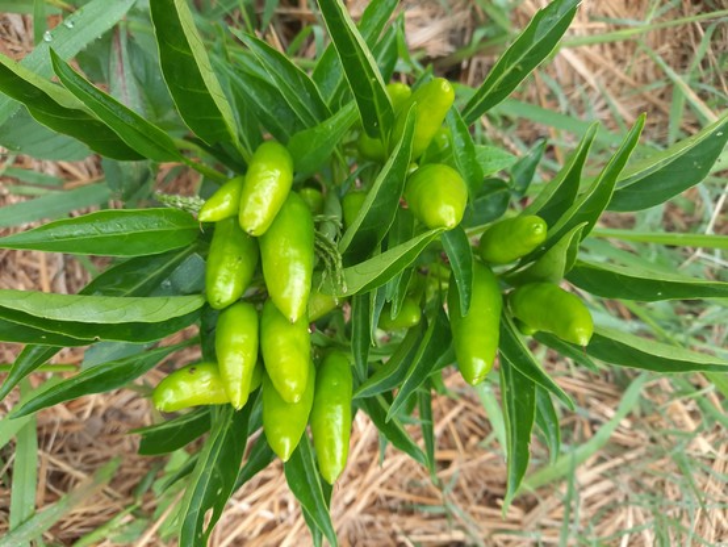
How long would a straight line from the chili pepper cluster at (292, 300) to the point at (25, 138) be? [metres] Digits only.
0.153

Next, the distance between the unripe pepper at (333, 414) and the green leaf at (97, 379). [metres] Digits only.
0.079

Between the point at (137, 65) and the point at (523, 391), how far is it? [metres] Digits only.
0.194

